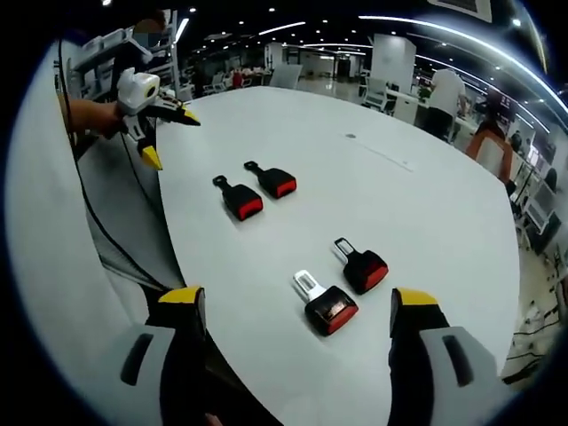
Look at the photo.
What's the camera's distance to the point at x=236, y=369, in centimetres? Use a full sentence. The range from the camera to the point at x=236, y=369 is 14.9 cm.
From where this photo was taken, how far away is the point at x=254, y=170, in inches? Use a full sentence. From where the picture was taken, the point at x=254, y=170 is about 17.2 in away.
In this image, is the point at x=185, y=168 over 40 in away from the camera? no
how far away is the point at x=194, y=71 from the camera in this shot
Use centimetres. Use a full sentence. The point at x=194, y=71 is at a depth of 336.5 cm.
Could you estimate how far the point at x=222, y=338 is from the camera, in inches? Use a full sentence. The point at x=222, y=338 is at a depth of 7.0 in.
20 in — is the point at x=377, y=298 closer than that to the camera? yes
